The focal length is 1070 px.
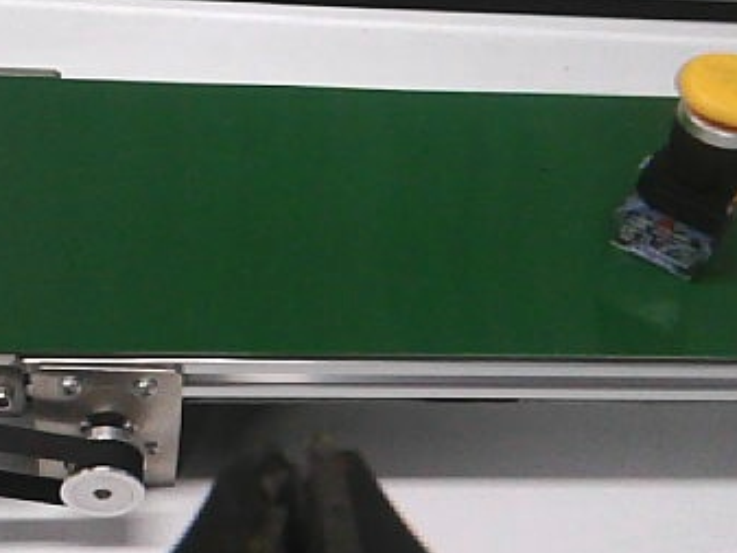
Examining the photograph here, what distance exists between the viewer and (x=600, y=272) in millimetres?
403

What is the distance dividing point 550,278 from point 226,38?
0.923ft

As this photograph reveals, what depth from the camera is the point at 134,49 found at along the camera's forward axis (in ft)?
1.898

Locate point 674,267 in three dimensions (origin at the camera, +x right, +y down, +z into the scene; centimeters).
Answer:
(11.2, -0.3, 40.7)

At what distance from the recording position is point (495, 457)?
0.427m

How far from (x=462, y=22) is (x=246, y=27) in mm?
128

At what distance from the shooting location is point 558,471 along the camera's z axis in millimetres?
427

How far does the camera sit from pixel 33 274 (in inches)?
14.33

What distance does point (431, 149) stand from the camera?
0.442 m

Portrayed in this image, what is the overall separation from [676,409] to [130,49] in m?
0.334

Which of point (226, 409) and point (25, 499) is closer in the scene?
point (25, 499)

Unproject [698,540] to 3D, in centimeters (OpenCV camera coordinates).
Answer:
(12.2, 9.9, 41.4)

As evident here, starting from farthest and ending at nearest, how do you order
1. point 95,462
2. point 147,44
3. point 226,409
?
point 147,44
point 226,409
point 95,462

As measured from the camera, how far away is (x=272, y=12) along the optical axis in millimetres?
621

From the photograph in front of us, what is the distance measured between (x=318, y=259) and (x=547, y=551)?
13.6 cm

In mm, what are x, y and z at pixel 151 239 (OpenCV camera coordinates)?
(-78, -13, 384)

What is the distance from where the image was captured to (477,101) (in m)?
0.467

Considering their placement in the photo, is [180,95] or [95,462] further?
[180,95]

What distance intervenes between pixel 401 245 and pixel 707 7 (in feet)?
1.210

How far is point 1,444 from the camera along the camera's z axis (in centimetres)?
33.4

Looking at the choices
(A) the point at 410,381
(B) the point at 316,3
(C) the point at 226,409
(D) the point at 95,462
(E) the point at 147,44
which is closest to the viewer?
(D) the point at 95,462

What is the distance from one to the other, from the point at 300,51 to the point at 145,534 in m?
0.311
